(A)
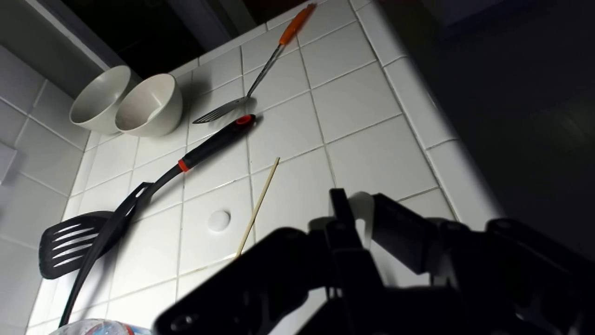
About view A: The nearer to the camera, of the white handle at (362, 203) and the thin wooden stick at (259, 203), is the white handle.
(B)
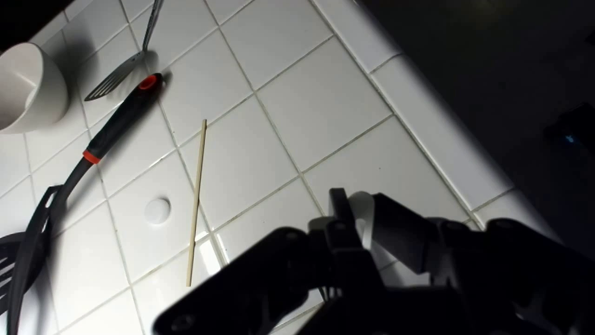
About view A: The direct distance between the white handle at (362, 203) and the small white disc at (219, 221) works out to 32.9 cm.
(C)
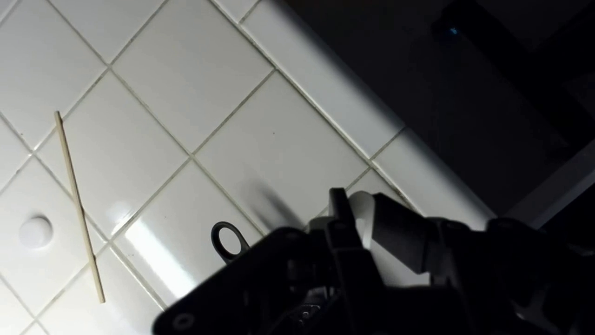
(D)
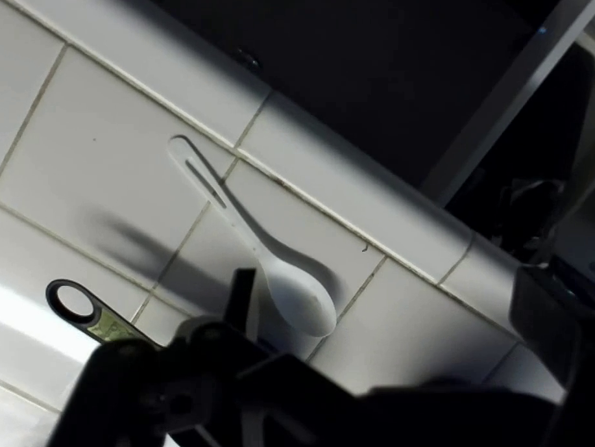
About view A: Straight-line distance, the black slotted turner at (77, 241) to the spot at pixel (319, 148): 37.8 cm.
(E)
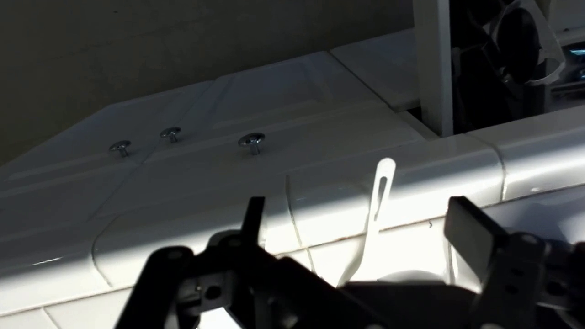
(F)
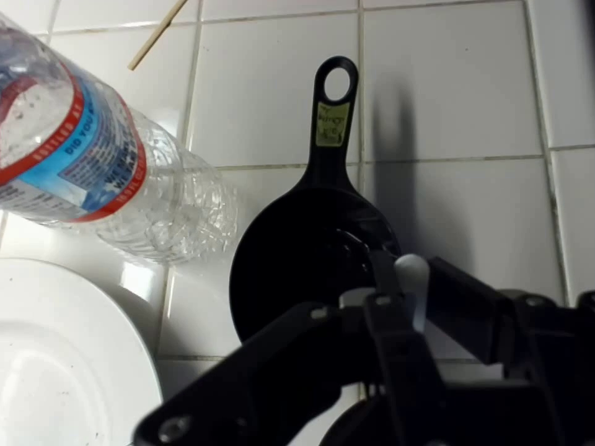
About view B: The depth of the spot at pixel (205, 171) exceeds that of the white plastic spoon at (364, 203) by 22.3 cm.
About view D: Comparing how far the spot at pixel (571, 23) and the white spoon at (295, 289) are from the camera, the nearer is the white spoon at (295, 289).
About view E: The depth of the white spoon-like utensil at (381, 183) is 24.1 cm.
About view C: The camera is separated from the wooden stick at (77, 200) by 31.5 cm.
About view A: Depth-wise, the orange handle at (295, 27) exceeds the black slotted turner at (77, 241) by 11.1 cm.
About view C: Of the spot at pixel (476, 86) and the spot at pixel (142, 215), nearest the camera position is the spot at pixel (142, 215).
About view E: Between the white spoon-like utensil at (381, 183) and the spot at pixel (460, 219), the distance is 10.2 cm.
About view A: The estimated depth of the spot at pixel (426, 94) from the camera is 41.5 cm.
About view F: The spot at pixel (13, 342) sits 26.2 cm from the camera.
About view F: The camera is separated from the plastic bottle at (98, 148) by 14.9 cm.
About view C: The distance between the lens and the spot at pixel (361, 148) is 27.0 cm.
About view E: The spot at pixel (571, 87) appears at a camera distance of 37.8 cm.
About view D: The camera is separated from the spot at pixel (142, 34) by 26.3 cm.
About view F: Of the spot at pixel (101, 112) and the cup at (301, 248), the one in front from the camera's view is the spot at pixel (101, 112).
